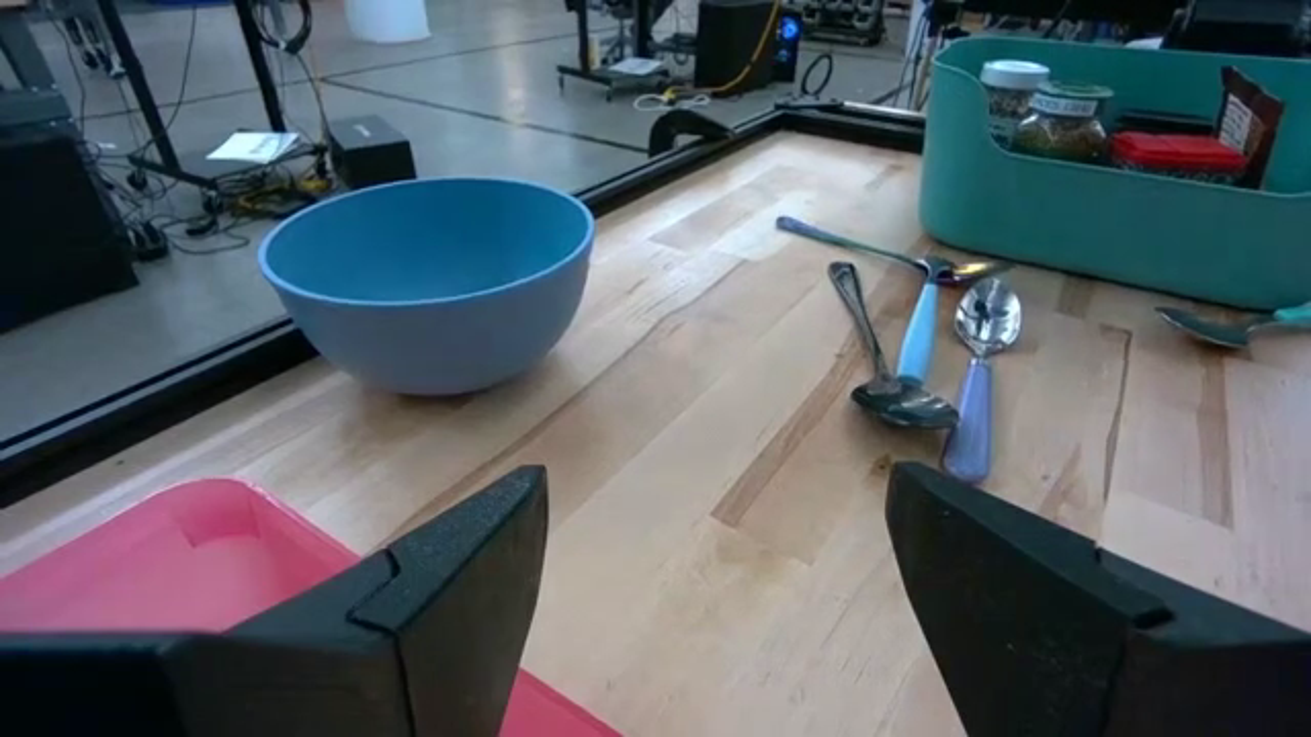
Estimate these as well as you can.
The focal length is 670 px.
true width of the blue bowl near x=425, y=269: 12.4 cm
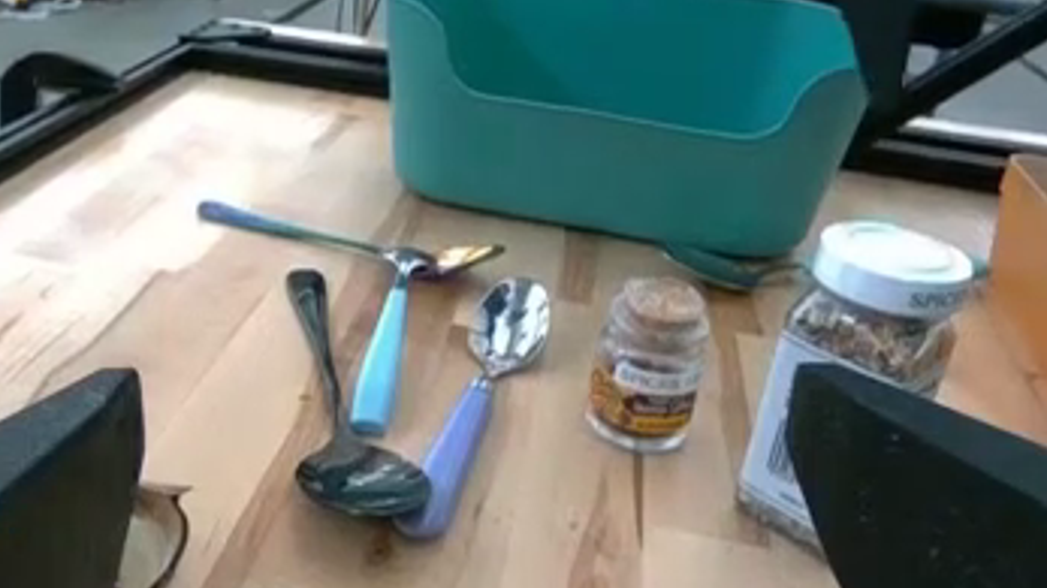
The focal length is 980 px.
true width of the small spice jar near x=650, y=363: 3.9 cm
